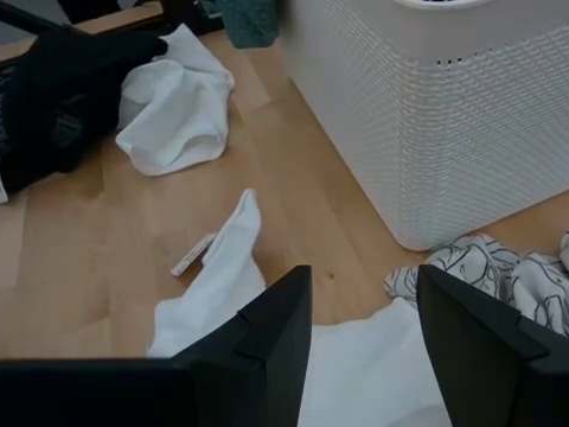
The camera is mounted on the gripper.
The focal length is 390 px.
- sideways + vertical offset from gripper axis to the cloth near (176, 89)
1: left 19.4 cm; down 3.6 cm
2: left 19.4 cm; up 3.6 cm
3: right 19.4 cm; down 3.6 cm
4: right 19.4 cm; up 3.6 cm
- 2
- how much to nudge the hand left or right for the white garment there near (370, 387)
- right 1.5 cm
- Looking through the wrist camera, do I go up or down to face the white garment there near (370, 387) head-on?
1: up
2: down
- 2
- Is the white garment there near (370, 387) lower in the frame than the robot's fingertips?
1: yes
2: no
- 1
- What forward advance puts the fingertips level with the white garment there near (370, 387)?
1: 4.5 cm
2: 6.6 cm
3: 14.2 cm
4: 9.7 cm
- 4
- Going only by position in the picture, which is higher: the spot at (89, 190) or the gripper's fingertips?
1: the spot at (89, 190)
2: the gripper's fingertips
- 1
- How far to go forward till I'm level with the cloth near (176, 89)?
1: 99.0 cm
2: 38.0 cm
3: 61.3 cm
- 2
